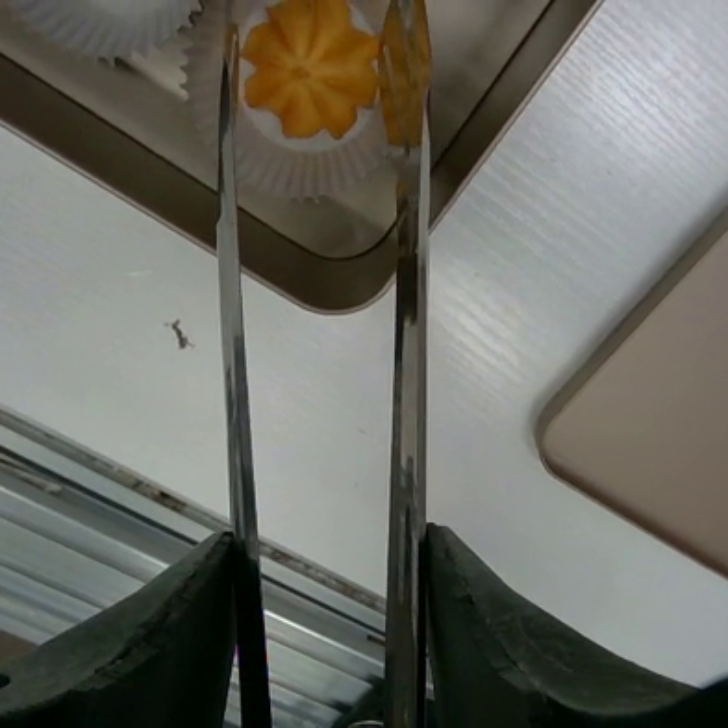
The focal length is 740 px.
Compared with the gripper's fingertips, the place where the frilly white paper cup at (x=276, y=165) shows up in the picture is higher.
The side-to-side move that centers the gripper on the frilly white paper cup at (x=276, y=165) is 21 mm to the left.
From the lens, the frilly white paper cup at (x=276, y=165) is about 241 mm away.
